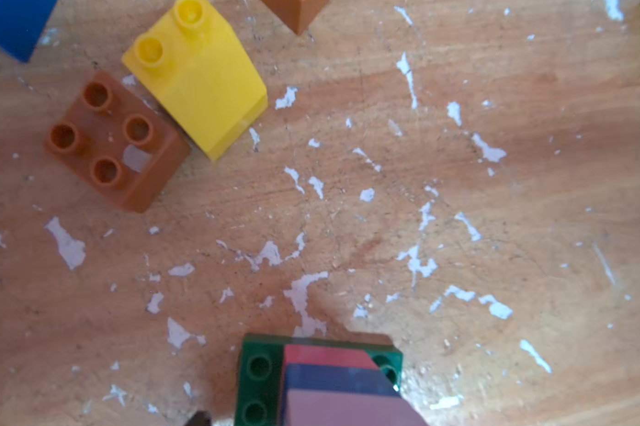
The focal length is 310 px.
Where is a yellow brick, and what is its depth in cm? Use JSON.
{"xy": [188, 59], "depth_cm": 9.7}
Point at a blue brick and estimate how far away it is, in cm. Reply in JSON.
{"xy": [1, 13], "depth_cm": 10.1}
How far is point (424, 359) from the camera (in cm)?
13.2
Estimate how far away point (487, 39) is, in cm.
13.3
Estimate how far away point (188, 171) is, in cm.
12.2
